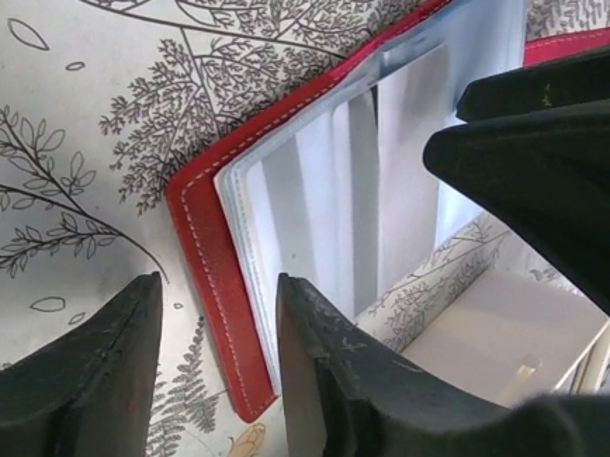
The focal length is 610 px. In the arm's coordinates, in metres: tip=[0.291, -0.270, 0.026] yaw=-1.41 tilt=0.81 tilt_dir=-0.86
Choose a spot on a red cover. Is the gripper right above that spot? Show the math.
Red cover: at (200, 222)
Going straight down, the gripper lands at: (196, 274)
Offset right in the picture ≈ 0.000 m
Offset up in the picture ≈ 0.015 m
Picture right, in the arm's axes = (cos(yaw), sin(yaw)) = (cos(-1.41), sin(-1.41)) = (0.160, -0.987)
Picture up, in the arm's axes = (-sin(yaw), cos(yaw)) = (0.987, 0.160)
Move = offset right * picture right + offset up * picture up = 0.000 * (0.160, -0.987) + 0.015 * (0.987, 0.160) = (0.015, 0.002) m
Target = tip + move = (0.291, -0.270) + (0.015, 0.002) = (0.306, -0.268) m
Distance to move = sqrt(0.015^2 + 0.002^2) = 0.015 m
Lined up (within 0.02 m)? 0.015 < 0.02, so yes
